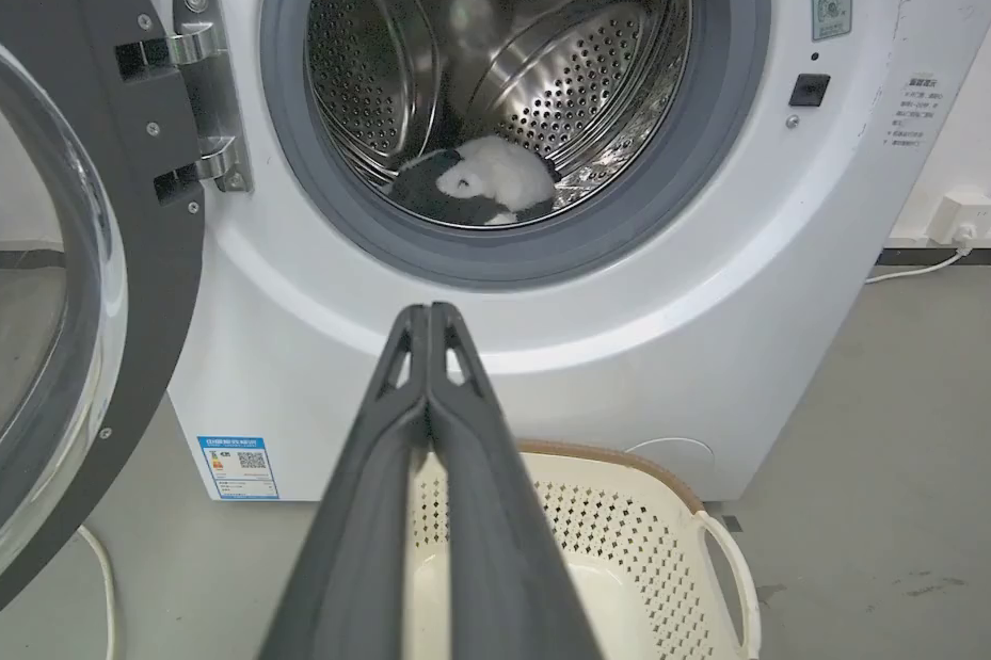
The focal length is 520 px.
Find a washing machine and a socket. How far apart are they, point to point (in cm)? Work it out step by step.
Washing machine: at (96, 108), depth ~ 27.0 cm
Socket: at (964, 209), depth ~ 92.8 cm
Gap across the image ~ 118.9 cm
Depth gap = 92.8 - 27.0 = 65.8 cm
Distance = sqrt(gap across the image**2 + depth gap**2) = sqrt(118.9**2 + 65.8**2) = 135.9 cm
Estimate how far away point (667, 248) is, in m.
0.423
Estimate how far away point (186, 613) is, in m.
0.520
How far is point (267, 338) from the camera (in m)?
0.454
